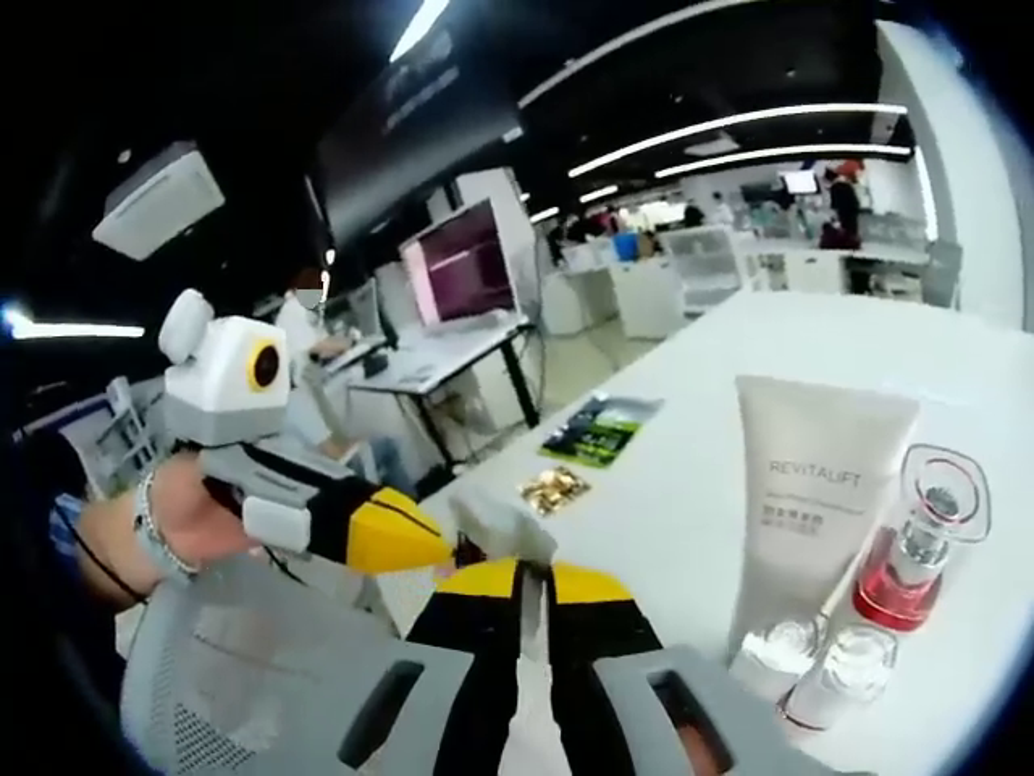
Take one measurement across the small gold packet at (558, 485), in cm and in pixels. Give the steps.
Actual span ~ 6.1 cm
Edges: (530, 503), (575, 475)
Span in the image = sqrt((575 - 530)**2 + (503 - 475)**2) = 53 px
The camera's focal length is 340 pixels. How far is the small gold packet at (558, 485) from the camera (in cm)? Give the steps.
Distance from the camera = focal length * actual span / span in the image = 340 * 6.1 / 53 = 39.1 cm
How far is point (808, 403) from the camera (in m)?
0.075
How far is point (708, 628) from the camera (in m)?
0.175
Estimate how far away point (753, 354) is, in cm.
51.2
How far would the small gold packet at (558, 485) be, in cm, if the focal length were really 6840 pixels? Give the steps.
Distance from the camera = focal length * actual span / span in the image = 6840 * 6.1 / 53 = 787.2 cm
